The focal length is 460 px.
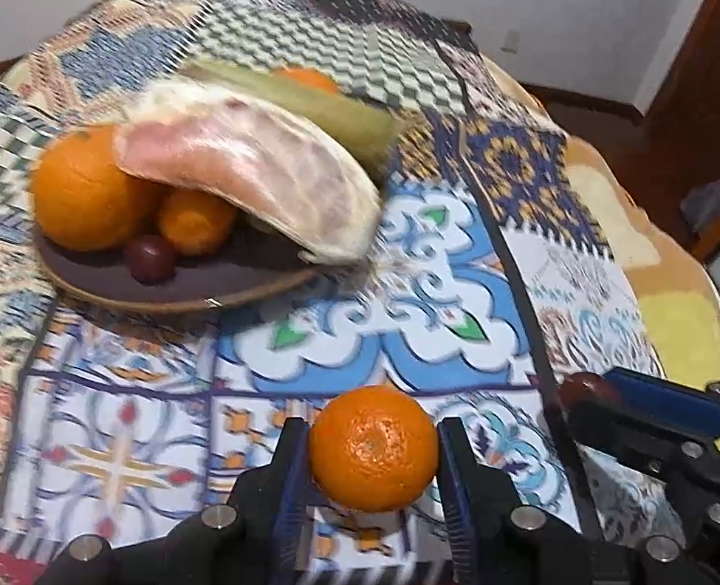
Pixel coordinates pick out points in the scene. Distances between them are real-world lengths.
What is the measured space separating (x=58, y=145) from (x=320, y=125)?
0.406 ft

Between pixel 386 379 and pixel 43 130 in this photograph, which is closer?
pixel 386 379

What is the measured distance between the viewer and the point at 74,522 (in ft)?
0.379

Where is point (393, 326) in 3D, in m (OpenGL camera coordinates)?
(0.014, -0.014, -0.188)

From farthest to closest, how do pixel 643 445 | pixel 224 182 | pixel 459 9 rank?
pixel 459 9 → pixel 224 182 → pixel 643 445

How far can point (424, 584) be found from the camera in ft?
0.394

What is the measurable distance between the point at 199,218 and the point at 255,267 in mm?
33

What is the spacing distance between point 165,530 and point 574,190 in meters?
0.330

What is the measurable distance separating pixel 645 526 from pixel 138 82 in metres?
0.444

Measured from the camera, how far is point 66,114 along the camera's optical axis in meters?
0.279

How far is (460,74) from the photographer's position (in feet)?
1.323

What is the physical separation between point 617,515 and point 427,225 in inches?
6.49

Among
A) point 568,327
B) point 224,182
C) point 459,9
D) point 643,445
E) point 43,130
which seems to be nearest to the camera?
point 643,445

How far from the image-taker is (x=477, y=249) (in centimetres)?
22.3

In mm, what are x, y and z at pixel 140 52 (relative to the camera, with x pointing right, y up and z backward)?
(-205, 226, -344)

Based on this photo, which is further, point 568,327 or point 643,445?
point 568,327

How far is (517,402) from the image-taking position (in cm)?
17.0

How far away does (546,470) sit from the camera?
151 mm

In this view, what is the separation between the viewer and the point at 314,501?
0.455 feet

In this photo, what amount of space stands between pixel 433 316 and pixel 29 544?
0.184 meters

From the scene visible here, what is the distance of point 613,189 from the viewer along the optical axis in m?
0.327

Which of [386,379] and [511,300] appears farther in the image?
[511,300]

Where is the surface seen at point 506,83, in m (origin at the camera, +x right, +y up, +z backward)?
(0.180, 0.264, -0.504)
